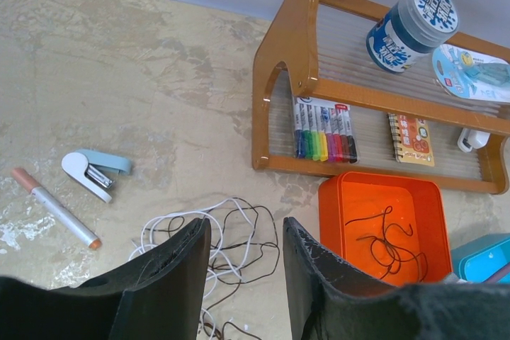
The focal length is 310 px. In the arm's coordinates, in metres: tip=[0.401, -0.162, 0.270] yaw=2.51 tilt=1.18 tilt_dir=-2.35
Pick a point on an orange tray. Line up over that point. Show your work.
Orange tray: pixel (372, 205)
Where the gripper would land: (184, 255)
Offset right in the picture ≈ 0.289 m
Offset up in the picture ≈ 0.083 m
Picture right, in the arm's axes = (cos(yaw), sin(yaw)) = (cos(2.51), sin(2.51)) = (-0.807, 0.590)
Picture up, in the arm's axes = (-sin(yaw), cos(yaw)) = (-0.590, -0.807)
Move = offset right × picture right + offset up × picture up = 0.289 × (-0.807, 0.590) + 0.083 × (-0.590, -0.807) = (-0.282, 0.104) m
Goal = tip + move = (0.401, -0.162) + (-0.282, 0.104) = (0.119, -0.058) m
Length of the move = √((-0.282)² + 0.104²) = 0.301 m
Lined up before moving (within 0.02 m)? 0.301 ≥ 0.02, so no
